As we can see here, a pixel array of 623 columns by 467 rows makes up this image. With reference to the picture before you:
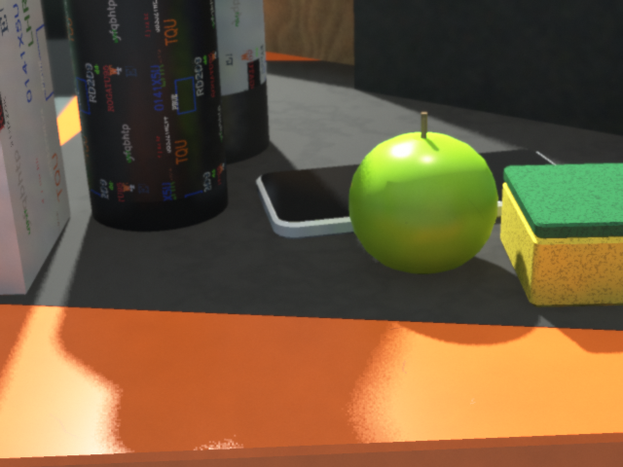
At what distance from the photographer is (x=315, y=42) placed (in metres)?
0.705

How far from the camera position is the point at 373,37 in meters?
0.643

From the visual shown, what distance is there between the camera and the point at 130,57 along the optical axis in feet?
1.309

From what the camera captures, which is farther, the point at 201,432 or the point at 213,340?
the point at 213,340

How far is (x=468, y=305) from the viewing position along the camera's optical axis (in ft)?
1.160

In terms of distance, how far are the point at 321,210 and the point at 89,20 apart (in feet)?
0.437

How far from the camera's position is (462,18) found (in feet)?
1.943

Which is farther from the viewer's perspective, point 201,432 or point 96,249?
point 96,249

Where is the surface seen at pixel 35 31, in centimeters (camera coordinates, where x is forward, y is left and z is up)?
(40.2, 12.1, 8.8)

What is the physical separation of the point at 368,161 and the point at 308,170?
0.377 ft

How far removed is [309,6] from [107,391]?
1.500 feet

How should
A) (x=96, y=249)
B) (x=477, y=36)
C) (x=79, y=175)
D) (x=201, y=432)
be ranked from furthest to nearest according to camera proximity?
(x=477, y=36) > (x=79, y=175) > (x=96, y=249) > (x=201, y=432)

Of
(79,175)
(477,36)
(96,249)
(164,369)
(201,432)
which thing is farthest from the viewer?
(477,36)

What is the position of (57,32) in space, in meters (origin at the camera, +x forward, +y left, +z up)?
(3.810, 1.051, 0.833)

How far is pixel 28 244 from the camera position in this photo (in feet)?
1.243

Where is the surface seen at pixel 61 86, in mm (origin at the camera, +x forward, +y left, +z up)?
(3487, 947, 559)

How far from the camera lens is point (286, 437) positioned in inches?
10.99

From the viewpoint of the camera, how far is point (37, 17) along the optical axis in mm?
406

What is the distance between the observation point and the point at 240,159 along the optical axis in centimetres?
52.3

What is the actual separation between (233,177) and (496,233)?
15.3 centimetres

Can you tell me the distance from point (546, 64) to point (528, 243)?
247 millimetres

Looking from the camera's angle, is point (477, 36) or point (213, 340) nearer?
point (213, 340)

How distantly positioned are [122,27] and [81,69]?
32 mm
